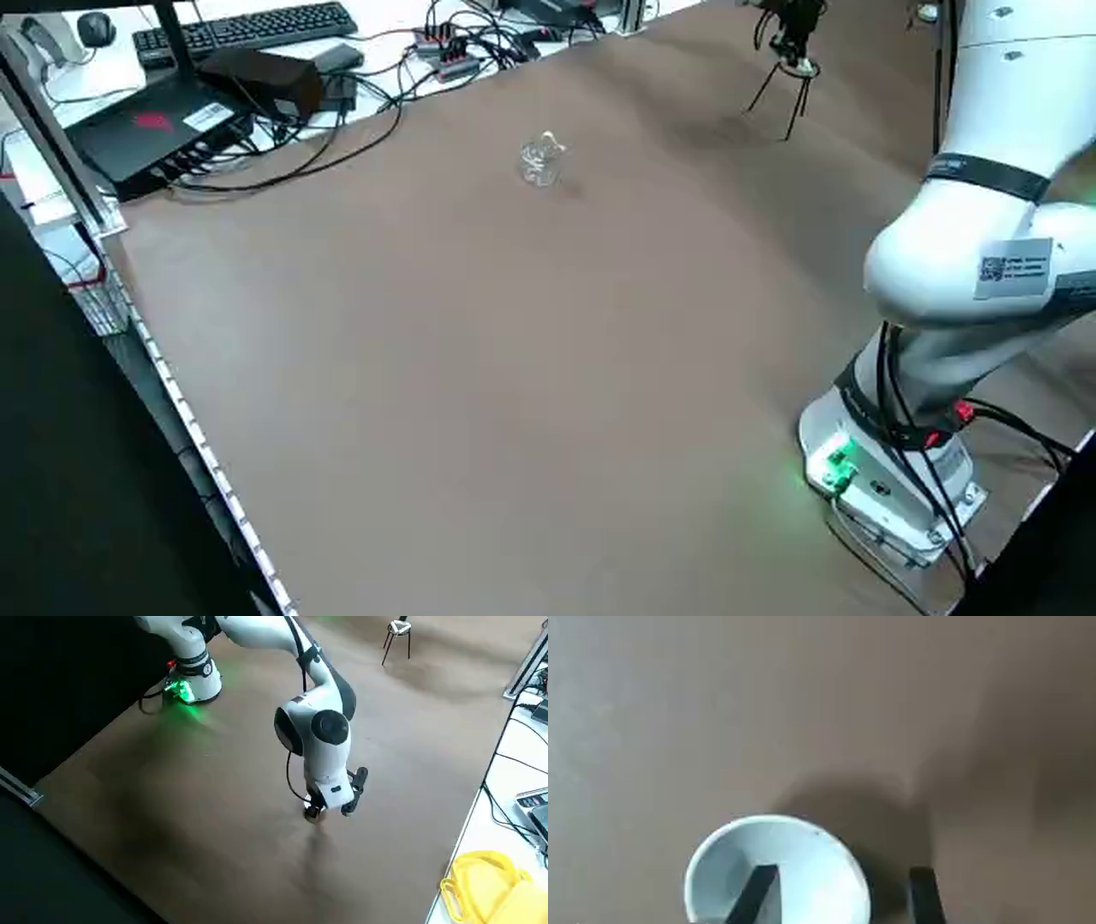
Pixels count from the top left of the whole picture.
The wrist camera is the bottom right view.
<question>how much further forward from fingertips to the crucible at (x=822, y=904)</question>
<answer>0.032 metres in the pointing direction.</answer>
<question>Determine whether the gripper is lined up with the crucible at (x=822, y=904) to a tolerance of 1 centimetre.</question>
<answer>No.</answer>
